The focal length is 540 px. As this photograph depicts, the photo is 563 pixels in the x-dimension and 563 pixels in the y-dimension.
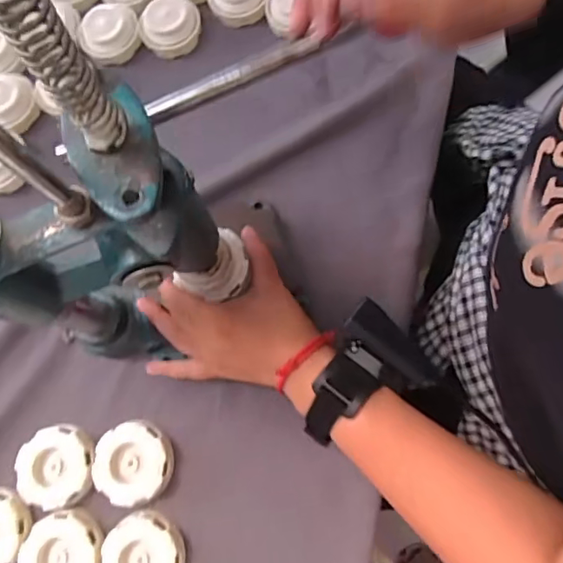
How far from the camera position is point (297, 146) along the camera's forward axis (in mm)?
503

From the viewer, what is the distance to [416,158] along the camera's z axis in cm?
49.4

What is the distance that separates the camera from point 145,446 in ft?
1.441

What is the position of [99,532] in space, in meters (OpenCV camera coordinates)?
(-0.146, 0.196, 0.435)

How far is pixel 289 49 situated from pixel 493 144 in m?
0.260

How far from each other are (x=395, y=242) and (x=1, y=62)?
1.429 feet

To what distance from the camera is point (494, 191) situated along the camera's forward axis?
1.535ft

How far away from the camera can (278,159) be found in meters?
0.502

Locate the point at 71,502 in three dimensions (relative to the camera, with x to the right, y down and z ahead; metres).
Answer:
(-0.170, 0.175, 0.438)

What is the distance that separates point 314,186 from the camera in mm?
496

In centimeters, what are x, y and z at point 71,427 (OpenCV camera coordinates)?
(-17.7, 12.0, 45.1)

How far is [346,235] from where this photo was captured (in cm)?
49.1

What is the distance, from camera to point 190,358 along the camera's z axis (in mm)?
425

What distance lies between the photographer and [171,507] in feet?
1.476

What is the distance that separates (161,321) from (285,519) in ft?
0.593

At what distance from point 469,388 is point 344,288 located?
0.131 metres

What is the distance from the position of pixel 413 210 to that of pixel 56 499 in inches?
15.29
